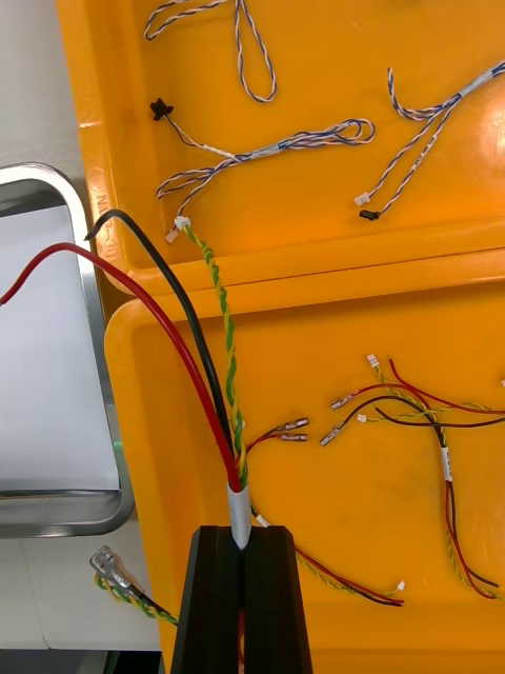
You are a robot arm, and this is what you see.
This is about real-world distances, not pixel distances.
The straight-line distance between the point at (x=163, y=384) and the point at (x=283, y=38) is 231mm.
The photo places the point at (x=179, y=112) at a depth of 271mm.
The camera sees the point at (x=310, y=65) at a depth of 256mm.
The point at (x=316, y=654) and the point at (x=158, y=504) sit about 194mm from each other.
